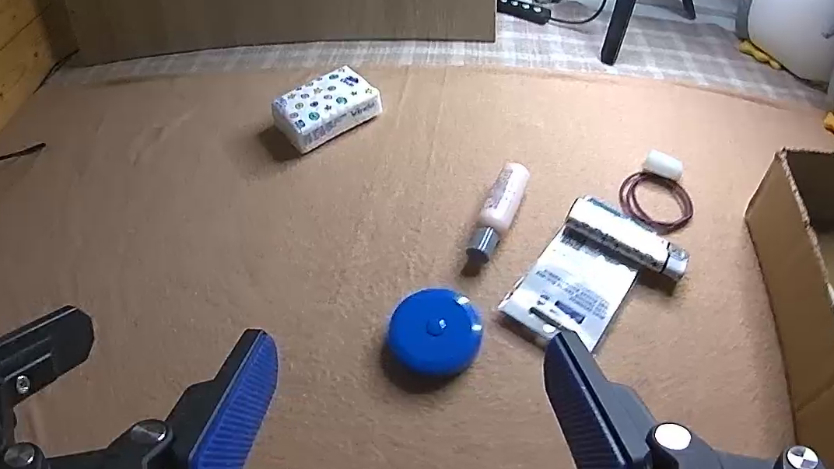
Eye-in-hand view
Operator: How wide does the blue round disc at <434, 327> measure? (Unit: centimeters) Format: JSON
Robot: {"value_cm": 5.0}
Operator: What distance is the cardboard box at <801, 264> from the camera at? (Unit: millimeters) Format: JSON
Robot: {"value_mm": 205}
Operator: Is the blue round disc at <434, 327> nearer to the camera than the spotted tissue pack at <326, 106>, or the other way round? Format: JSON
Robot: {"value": "blue round disc"}
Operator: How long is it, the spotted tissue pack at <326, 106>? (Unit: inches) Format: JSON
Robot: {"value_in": 3.1}
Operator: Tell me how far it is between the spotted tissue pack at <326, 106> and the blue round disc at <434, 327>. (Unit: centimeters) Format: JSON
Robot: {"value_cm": 19.4}
